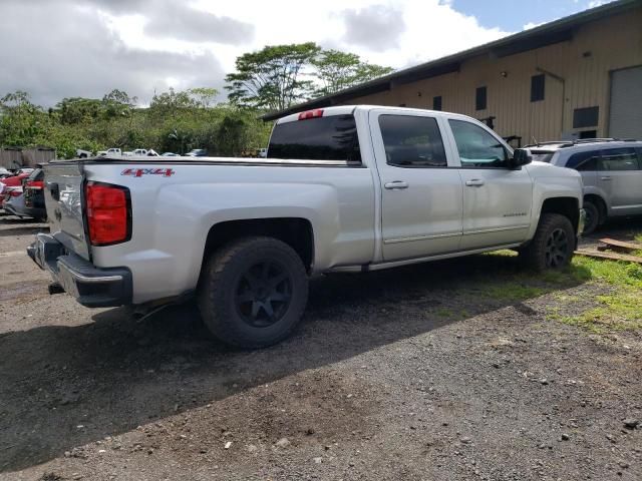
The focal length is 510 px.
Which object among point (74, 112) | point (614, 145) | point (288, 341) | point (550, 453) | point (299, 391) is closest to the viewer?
point (550, 453)

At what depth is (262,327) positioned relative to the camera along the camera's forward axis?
3.93 metres

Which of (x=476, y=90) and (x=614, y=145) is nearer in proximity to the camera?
(x=614, y=145)

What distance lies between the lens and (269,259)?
3.87 metres

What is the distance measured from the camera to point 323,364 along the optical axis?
368cm

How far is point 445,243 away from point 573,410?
2306 millimetres

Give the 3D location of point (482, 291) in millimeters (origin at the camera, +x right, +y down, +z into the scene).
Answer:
(1754, 552, 5586)

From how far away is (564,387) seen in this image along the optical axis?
10.8 feet

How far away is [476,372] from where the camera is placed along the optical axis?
3.53 meters

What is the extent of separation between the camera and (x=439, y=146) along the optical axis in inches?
201

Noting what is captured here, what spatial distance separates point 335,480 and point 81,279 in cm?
198

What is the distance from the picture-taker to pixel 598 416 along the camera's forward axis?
116 inches

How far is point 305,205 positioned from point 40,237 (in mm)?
2253

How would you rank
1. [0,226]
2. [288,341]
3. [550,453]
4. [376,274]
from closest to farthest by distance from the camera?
[550,453]
[288,341]
[376,274]
[0,226]

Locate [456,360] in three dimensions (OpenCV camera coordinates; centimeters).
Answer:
(99, 87, 373)

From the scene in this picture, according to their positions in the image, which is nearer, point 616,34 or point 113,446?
point 113,446

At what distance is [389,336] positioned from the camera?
423 centimetres

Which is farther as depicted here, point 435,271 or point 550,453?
point 435,271

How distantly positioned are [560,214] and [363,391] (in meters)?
4.29

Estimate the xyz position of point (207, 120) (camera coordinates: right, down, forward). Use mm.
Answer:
(-9500, -10002, 42781)

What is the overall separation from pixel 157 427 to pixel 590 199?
8999 mm

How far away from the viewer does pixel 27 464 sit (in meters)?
2.56

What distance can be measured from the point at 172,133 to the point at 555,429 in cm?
3592
